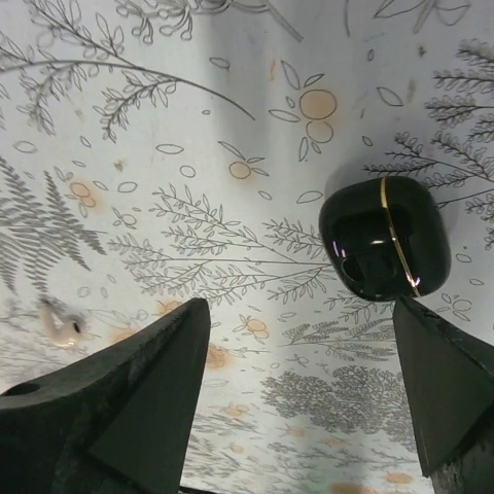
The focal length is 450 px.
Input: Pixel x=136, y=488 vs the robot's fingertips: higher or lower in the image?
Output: Lower.
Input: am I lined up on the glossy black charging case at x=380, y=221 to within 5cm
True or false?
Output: True.
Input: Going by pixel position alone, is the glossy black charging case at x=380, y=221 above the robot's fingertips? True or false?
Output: True.
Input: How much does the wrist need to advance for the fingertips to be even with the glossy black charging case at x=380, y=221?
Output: 2.6cm.
